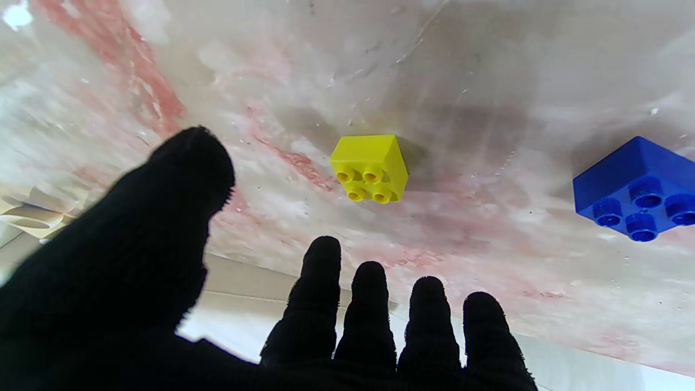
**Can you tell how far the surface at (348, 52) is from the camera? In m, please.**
0.125 meters

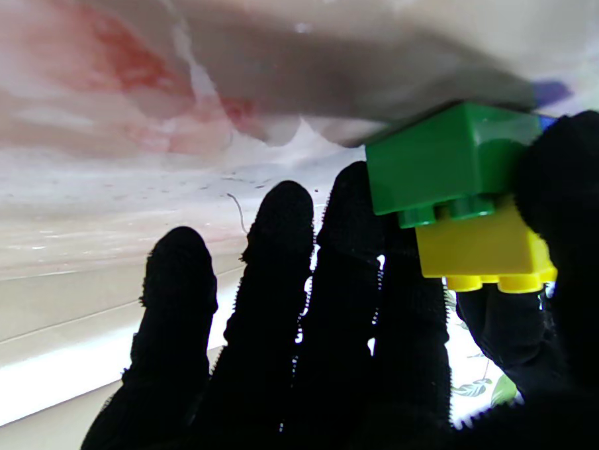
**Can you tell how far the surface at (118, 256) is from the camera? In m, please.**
0.332 meters

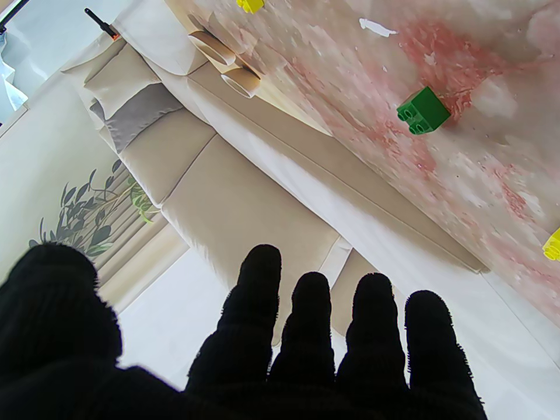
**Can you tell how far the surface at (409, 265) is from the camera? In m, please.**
0.503 meters

